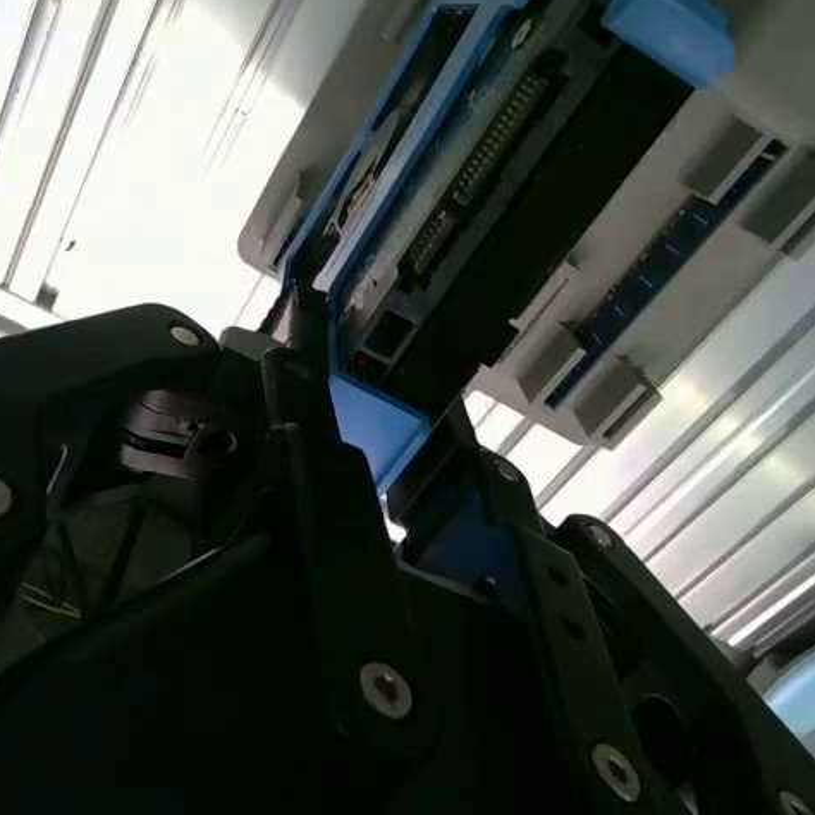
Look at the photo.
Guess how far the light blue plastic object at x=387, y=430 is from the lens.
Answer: ~0.123m
